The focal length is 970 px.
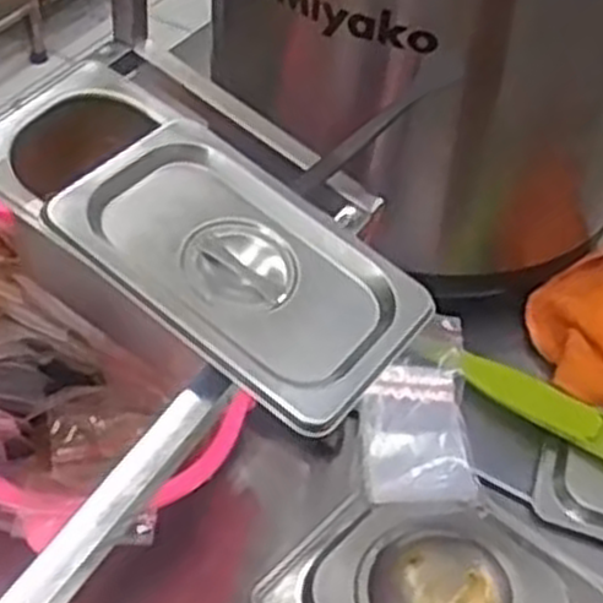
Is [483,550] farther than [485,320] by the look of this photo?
No

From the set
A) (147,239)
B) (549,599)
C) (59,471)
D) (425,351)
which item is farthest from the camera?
(425,351)

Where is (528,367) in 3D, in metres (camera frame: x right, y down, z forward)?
(0.177, 0.051, 0.757)

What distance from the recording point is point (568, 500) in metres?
0.67

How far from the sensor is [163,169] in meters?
0.49

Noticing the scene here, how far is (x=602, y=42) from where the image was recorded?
25.80 inches

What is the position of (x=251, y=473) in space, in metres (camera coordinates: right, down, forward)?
(-0.034, 0.119, 0.682)

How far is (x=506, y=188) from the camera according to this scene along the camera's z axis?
0.75 m

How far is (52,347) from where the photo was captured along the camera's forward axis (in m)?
0.59

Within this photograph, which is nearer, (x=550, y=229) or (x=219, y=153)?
(x=219, y=153)

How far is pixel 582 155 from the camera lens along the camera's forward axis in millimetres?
739

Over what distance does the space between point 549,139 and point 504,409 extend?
0.21 metres

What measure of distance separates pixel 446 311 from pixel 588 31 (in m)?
0.23

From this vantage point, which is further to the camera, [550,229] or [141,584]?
[550,229]

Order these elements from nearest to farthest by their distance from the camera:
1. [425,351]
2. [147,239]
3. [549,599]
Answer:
[147,239]
[549,599]
[425,351]

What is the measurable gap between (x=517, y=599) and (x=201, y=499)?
21.5cm

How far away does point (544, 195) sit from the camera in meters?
0.76

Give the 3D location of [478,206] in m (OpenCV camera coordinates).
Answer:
(0.140, -0.075, 0.758)

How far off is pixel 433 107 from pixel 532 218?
0.14 meters

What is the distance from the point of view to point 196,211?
483 mm

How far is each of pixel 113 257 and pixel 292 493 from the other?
0.29 meters

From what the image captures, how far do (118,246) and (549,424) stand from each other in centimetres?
37.3

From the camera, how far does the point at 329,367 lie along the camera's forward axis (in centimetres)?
44.0
